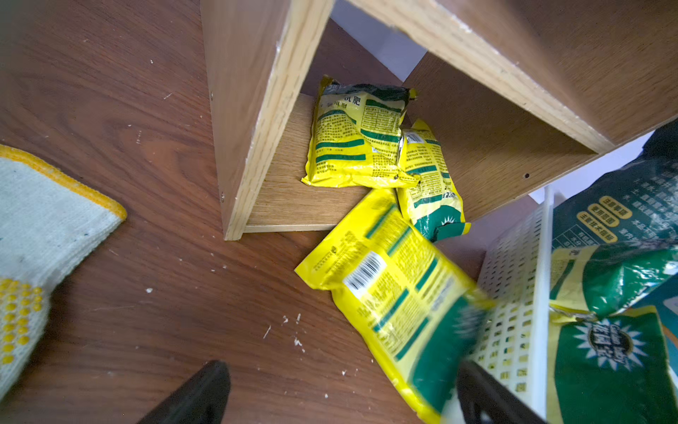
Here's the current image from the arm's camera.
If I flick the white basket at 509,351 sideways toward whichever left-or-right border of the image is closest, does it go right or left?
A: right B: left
A

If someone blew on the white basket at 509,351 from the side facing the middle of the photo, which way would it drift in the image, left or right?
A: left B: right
B

